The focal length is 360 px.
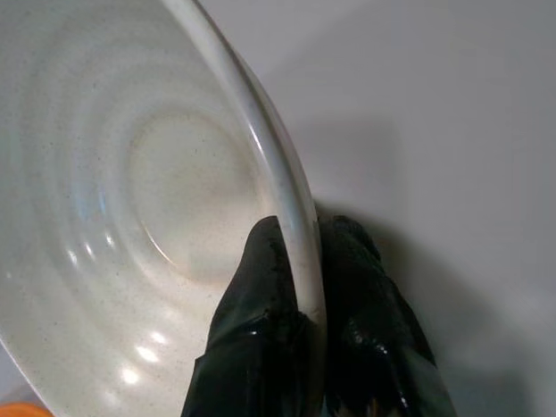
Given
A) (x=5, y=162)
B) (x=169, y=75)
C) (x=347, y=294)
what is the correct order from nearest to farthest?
(x=347, y=294) → (x=169, y=75) → (x=5, y=162)

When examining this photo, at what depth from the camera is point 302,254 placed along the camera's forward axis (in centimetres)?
6.3

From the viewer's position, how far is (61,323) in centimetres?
16.6

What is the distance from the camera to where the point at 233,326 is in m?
0.06

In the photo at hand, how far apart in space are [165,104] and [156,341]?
0.10 m

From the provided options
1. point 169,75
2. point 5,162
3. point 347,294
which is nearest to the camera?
point 347,294

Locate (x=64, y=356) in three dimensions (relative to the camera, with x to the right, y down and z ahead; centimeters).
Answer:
(-9.6, 6.7, 16.3)

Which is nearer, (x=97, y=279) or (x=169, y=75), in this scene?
(x=169, y=75)

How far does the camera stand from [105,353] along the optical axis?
162 millimetres

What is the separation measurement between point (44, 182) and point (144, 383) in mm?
96

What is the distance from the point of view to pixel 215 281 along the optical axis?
0.486ft

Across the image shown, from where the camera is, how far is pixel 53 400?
156 millimetres

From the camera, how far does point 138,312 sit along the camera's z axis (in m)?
0.16

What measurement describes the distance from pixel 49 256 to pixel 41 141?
5.4 cm

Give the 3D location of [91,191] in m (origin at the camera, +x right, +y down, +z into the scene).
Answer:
(-0.079, -0.007, 0.152)

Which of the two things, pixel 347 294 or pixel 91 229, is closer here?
pixel 347 294

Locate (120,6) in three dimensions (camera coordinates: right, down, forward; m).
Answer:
(-0.044, -0.056, 0.099)

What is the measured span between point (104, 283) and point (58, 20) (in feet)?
0.35

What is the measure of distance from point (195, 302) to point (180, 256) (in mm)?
21

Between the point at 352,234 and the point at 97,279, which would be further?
the point at 97,279

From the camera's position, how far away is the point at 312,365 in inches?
2.53

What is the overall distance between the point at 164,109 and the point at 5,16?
0.06 m

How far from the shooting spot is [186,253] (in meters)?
0.15
